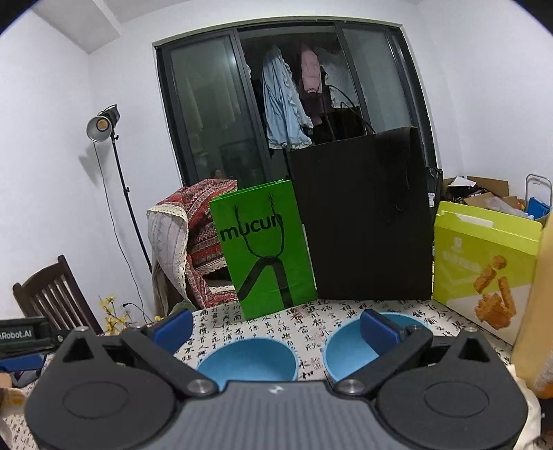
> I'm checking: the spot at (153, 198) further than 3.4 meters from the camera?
Nope.
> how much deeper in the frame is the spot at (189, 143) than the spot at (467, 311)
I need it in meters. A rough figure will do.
1.4 meters.
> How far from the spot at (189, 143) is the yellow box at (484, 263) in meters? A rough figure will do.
2.0 meters.
